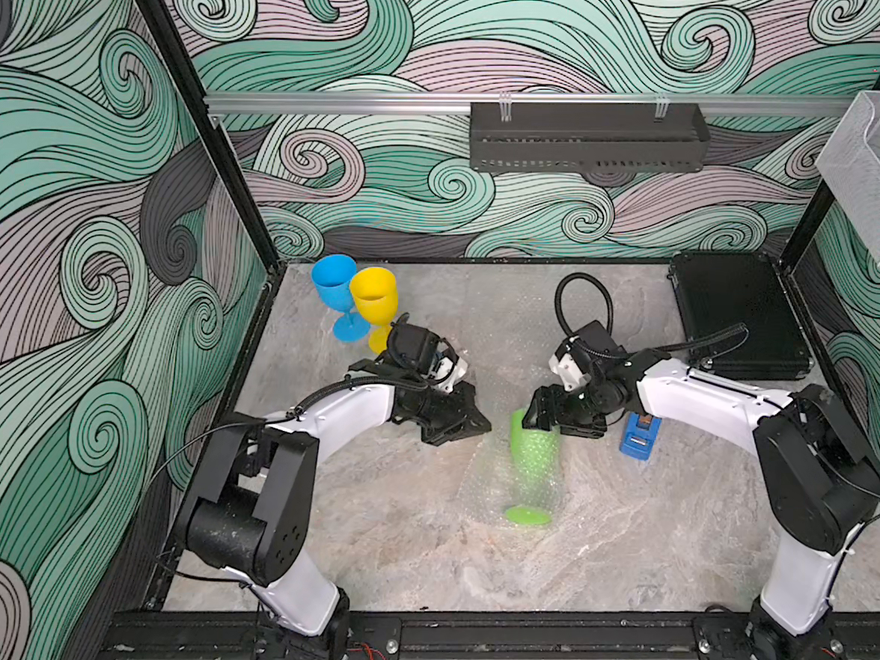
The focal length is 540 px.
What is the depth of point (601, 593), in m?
0.800
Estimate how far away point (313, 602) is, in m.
0.608
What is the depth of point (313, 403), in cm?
55.7
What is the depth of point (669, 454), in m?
0.936
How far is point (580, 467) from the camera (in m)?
0.924
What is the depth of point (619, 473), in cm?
91.7
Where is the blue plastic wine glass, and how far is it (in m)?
(331, 273), 0.992 m
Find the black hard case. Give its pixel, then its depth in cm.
(740, 322), 63.2 cm
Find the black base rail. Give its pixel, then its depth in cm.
(551, 634), 76.4 cm
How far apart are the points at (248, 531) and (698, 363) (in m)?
0.805
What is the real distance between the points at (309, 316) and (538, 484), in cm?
60.7
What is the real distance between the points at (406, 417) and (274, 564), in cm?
29.7
